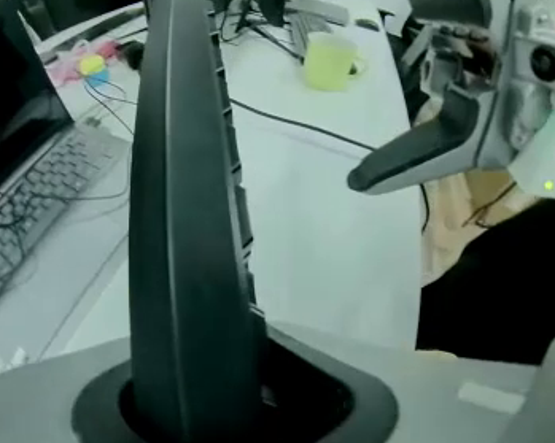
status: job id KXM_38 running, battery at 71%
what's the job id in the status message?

KXM_38

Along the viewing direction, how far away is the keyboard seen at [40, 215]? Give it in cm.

19.6

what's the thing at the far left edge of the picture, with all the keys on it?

an open laptop

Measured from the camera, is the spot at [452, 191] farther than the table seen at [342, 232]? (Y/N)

Y

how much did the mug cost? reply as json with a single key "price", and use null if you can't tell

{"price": null}

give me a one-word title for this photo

workspace

